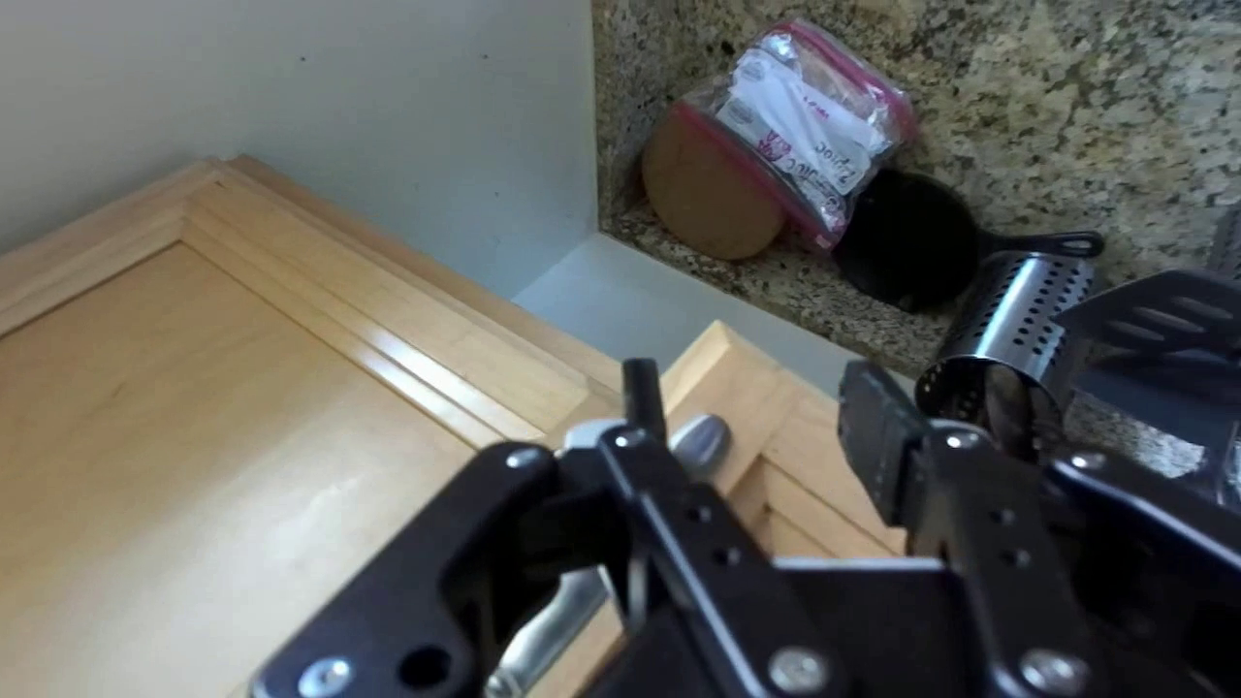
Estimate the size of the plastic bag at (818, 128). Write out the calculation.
Physical size ≈ 16.7 cm
Edge pixels: (743, 53), (869, 179)
Size in the image = sqrt((869 - 743)^2 + (179 - 53)^2) = 178 px
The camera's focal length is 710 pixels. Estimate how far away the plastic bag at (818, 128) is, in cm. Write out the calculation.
Depth = focal length * physical size / size in the image = 710 * 16.7 / 178 = 66.6 cm
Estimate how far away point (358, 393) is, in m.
0.316
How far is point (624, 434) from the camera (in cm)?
12.8
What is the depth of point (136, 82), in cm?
41.1
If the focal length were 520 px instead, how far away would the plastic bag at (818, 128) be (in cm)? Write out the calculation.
Depth = focal length * physical size / size in the image = 520 * 16.7 / 178 = 48.8 cm
